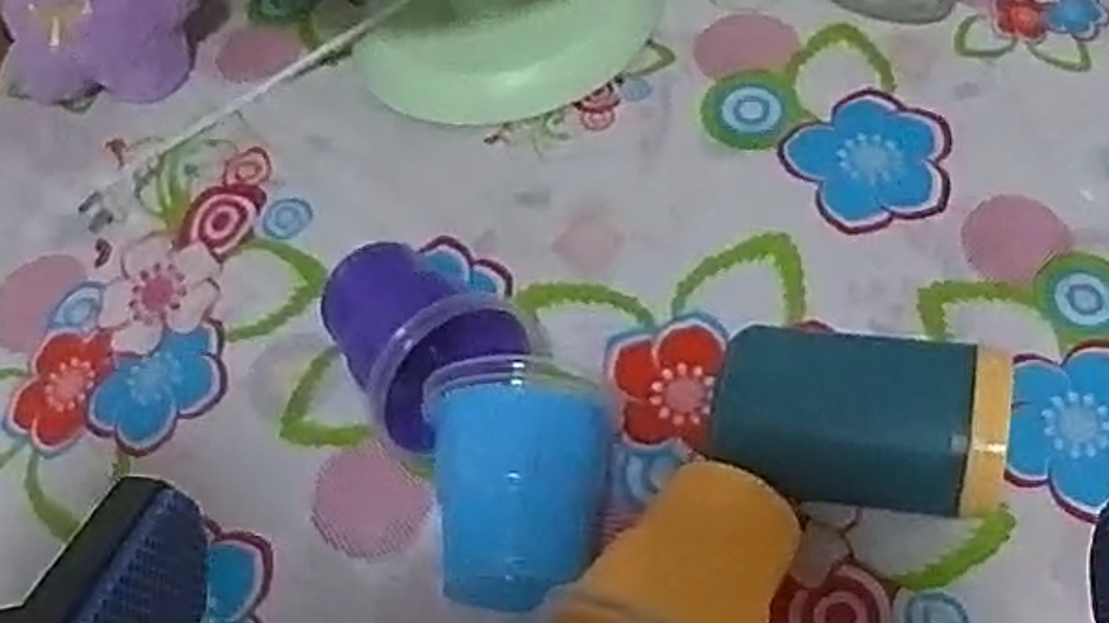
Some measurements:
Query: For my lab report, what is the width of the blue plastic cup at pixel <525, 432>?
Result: 63 mm
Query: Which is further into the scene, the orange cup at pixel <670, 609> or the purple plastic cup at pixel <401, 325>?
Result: The purple plastic cup
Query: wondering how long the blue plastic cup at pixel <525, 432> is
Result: 93 mm
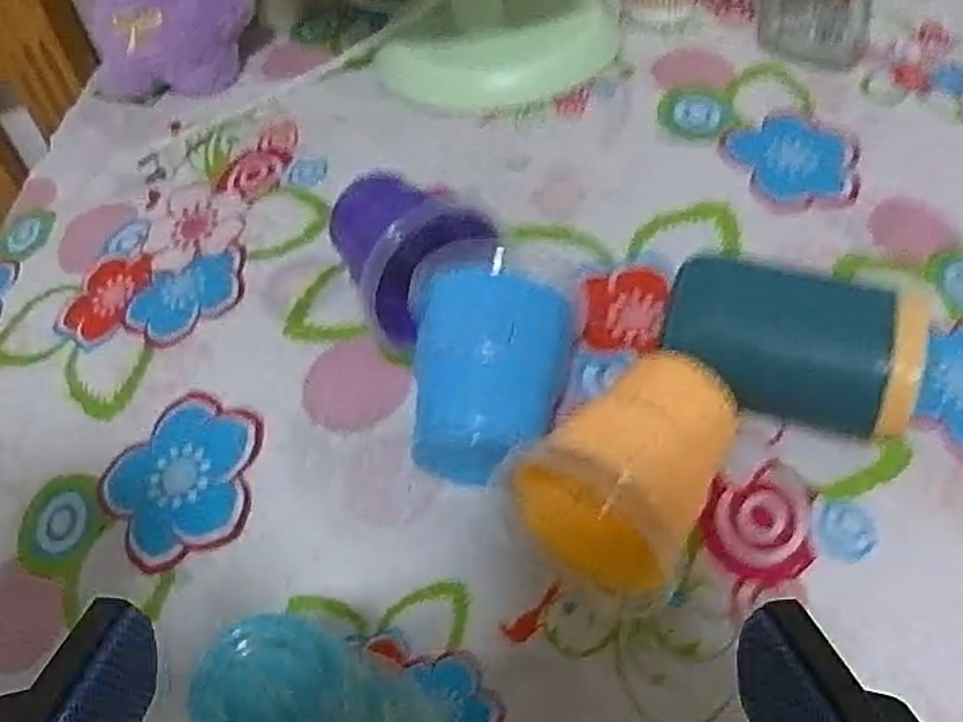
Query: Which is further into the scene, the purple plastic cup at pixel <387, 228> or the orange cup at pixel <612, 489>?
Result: The purple plastic cup
